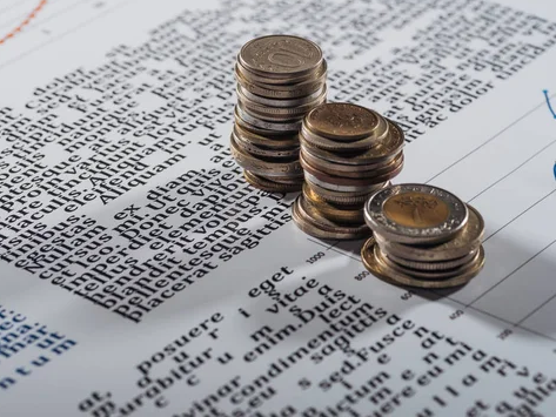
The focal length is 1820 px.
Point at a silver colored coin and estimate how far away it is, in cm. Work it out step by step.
Location: (415, 214)
Opposite edges: (364, 212), (467, 216)
Size in pixels = √((467 - 364)² + (216 - 212)²) = 103 px
Physical size ≈ 2.3 cm
Distance from the camera = focal length · physical size / size in pixels = 1820 · 2.3 / 103 = 40.6 cm
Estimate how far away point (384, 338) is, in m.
0.396
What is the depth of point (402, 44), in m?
0.519
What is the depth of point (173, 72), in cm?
50.7
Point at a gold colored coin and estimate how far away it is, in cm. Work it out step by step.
Location: (410, 281)
Opposite edges: (362, 262), (474, 276)
Size in pixels = √((474 - 362)² + (276 - 262)²) = 113 px
Physical size ≈ 2.6 cm
Distance from the camera = focal length · physical size / size in pixels = 1820 · 2.6 / 113 = 41.9 cm
